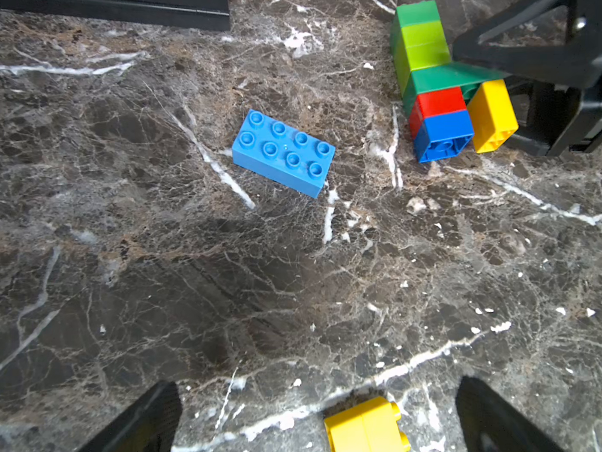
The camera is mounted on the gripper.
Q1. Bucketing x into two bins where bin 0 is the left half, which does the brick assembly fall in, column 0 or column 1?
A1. Column 1

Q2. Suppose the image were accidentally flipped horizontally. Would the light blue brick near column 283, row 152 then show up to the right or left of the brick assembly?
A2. Right

